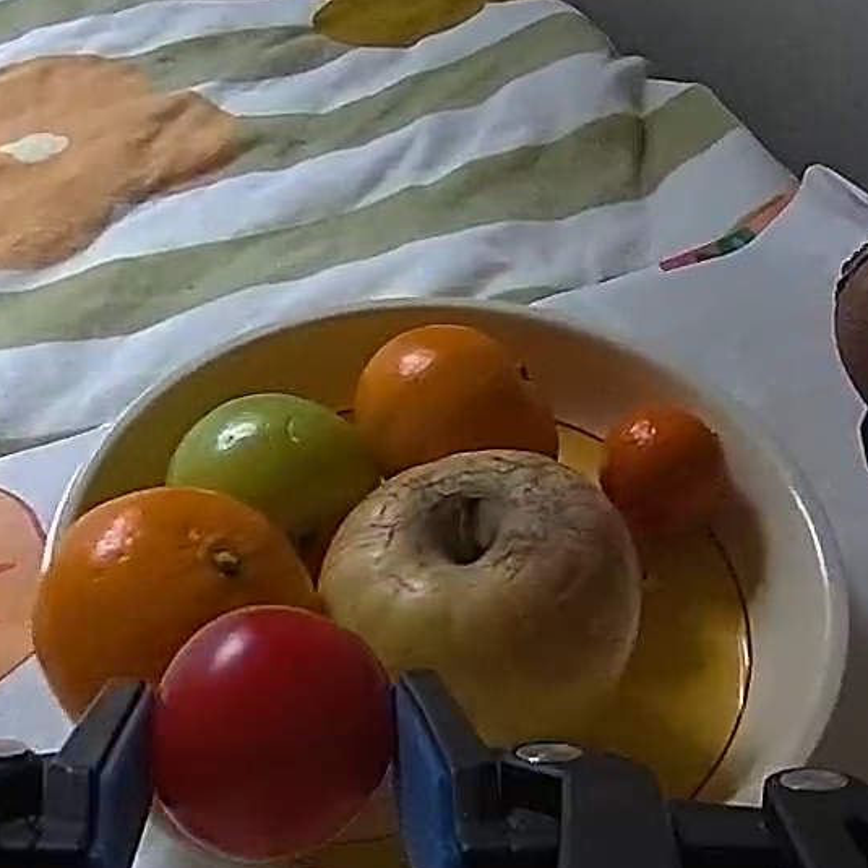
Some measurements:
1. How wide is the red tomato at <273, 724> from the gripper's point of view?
I'd put it at 1.1 inches.
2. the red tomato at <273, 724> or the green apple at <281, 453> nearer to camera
The red tomato is closest.
